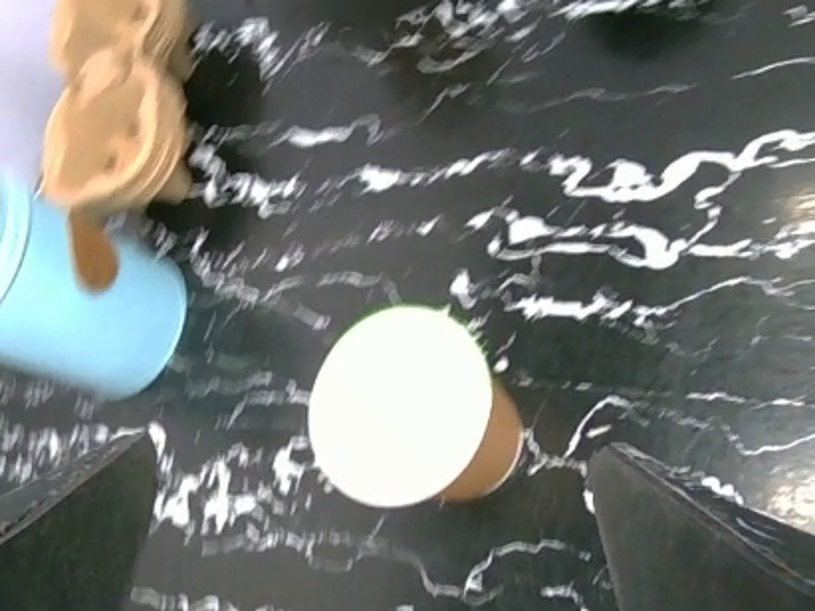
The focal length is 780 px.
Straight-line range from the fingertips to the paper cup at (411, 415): 19 centimetres.
